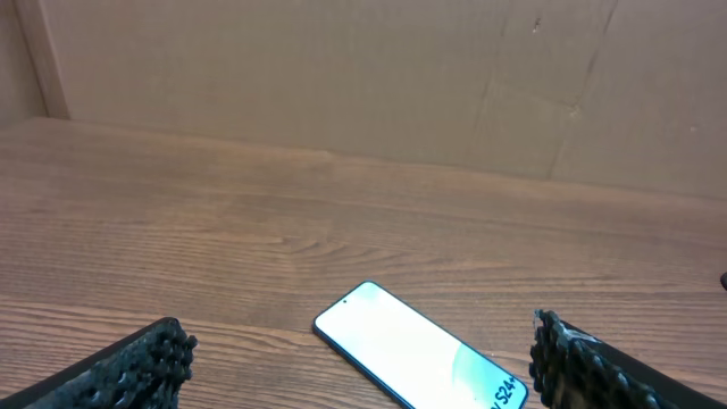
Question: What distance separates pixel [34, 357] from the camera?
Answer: 25.5 cm.

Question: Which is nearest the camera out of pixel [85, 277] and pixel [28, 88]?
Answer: Pixel [85, 277], it seems.

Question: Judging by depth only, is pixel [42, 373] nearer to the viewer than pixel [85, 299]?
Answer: yep

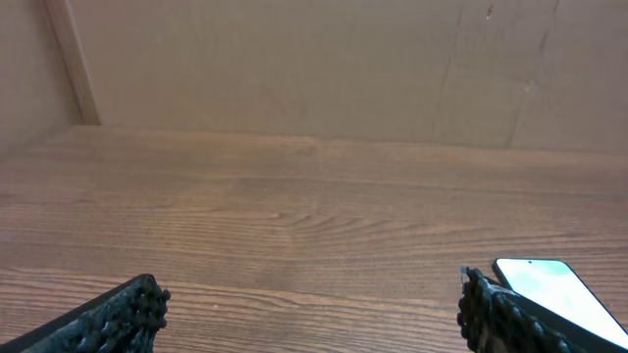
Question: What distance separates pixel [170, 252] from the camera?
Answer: 34.4 cm.

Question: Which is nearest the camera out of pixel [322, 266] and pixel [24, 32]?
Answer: Pixel [322, 266], it seems.

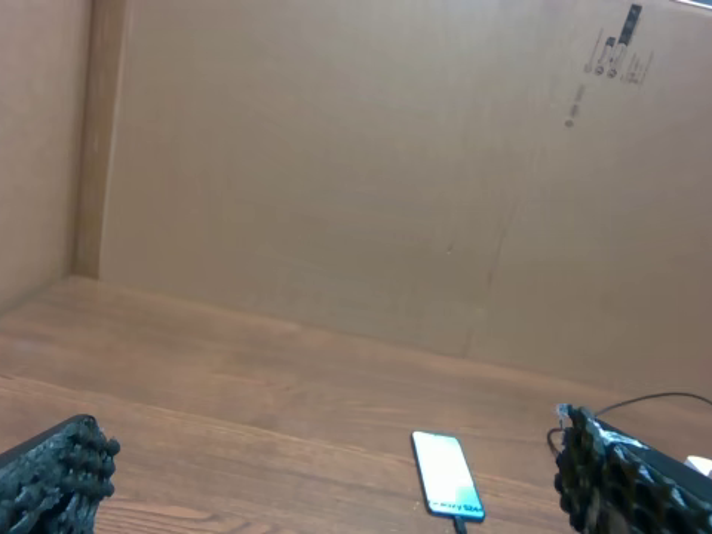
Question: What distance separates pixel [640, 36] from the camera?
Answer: 88.5 cm.

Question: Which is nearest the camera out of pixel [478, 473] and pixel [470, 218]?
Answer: Pixel [478, 473], it seems.

